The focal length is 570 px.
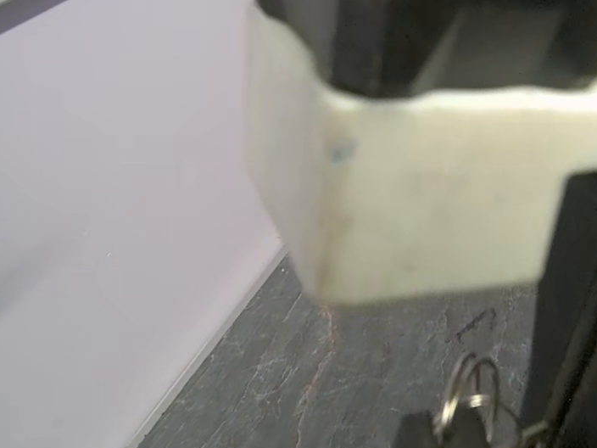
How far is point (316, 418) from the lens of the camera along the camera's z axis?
1.707 feet

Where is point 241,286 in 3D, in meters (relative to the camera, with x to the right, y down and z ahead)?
(-0.059, 0.063, 0.723)

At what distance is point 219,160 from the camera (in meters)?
0.721

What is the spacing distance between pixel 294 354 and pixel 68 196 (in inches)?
10.07

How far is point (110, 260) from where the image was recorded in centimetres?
63.3

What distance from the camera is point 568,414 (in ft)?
0.379

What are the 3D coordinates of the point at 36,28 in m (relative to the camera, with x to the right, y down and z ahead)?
(-0.235, -0.173, 0.572)

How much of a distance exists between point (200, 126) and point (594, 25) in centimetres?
68.0

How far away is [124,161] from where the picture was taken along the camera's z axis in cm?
64.0

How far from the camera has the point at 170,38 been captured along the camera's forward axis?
0.670 metres

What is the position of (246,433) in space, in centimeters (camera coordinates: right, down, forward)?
(-3.7, 16.4, 55.3)

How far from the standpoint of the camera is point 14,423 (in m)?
0.580

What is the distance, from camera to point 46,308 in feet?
1.953

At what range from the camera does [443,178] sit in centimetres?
4.7
